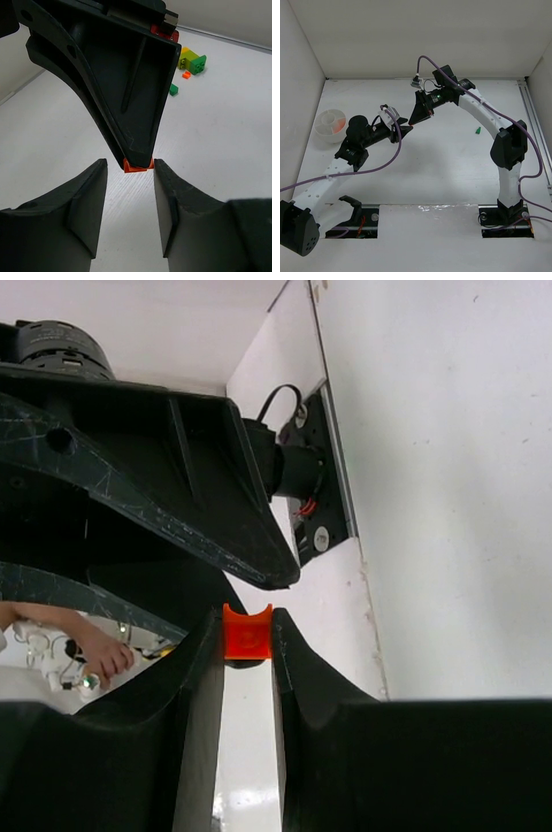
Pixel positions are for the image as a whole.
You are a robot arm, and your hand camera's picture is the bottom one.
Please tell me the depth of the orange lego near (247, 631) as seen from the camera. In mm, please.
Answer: 137 millimetres or so.
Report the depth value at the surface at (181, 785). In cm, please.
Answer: Roughly 6.7 centimetres.
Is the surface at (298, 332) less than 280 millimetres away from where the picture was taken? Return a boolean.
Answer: false
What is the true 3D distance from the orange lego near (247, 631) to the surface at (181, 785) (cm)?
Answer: That's roughly 7.1 centimetres.
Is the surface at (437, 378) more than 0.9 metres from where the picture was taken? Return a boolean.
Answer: false
